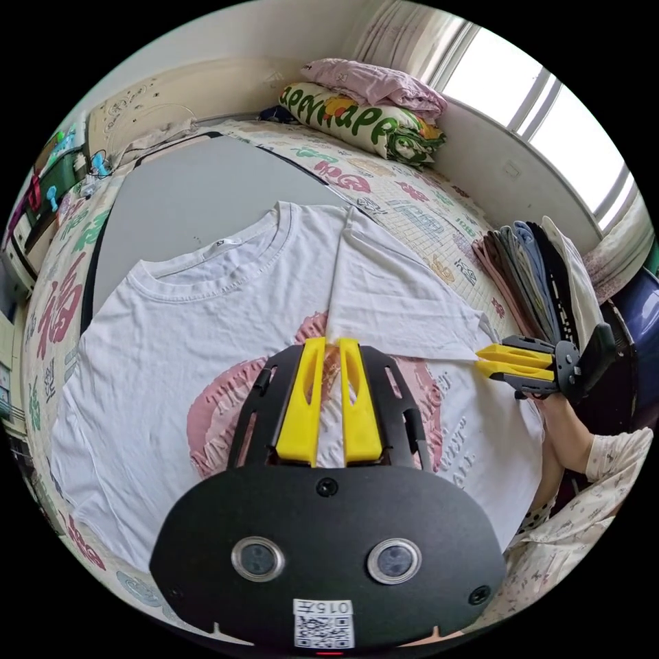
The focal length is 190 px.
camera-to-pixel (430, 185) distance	80.4 centimeters
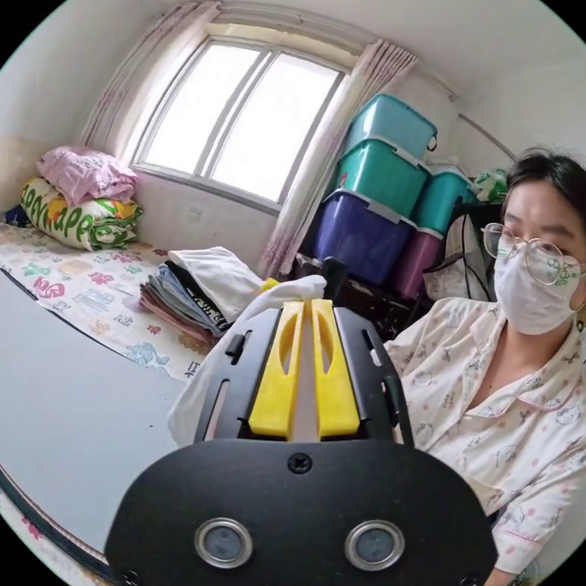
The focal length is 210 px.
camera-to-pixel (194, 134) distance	174.1 centimeters
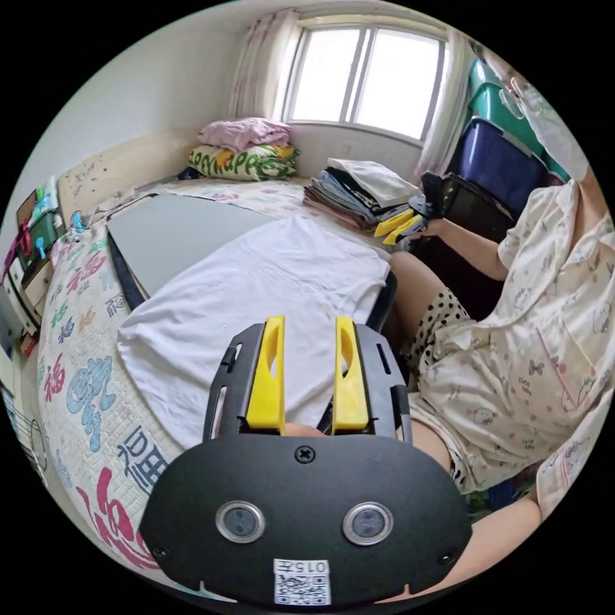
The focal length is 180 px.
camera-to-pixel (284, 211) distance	81.4 centimeters
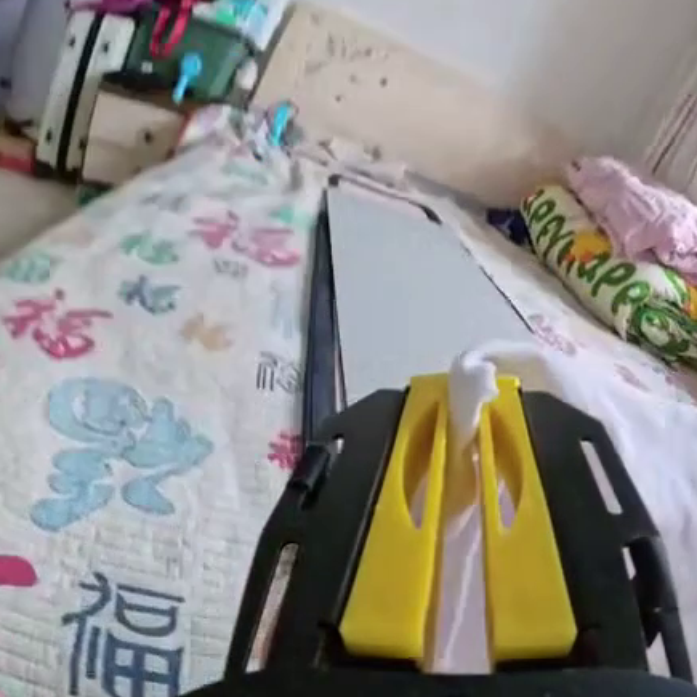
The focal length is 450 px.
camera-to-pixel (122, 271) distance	74.4 centimeters
